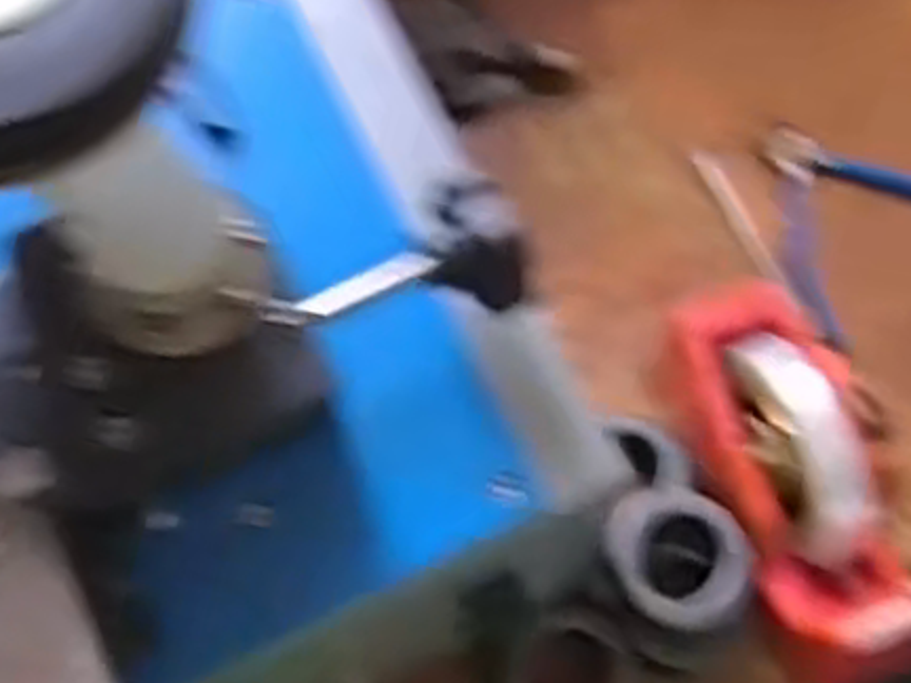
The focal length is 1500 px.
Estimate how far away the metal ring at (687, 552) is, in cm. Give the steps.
Opposite edges: (605, 558), (754, 558)
Actual size ≈ 7.5 cm
Size in the image = 754 - 605 = 149 px
Distance = focal length · actual size / size in the image = 1500 · 7.5 / 149 = 75.5 cm
